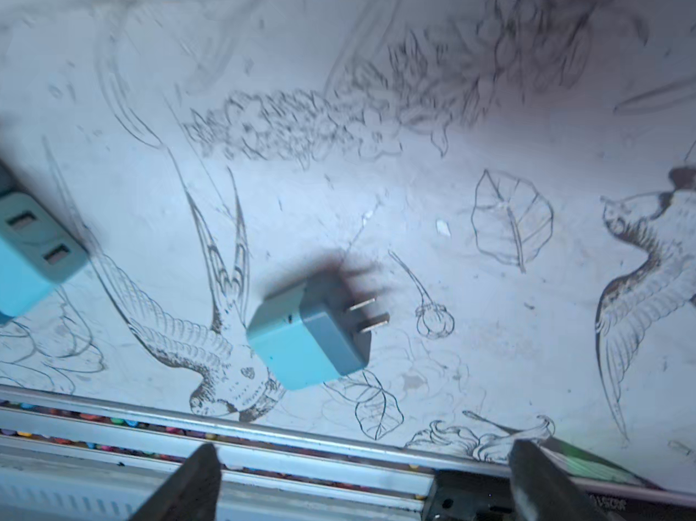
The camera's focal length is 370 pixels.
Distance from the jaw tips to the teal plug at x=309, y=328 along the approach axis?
Estimated 2.7 in.
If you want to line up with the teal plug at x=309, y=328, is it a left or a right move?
Left, as far as I can tell.
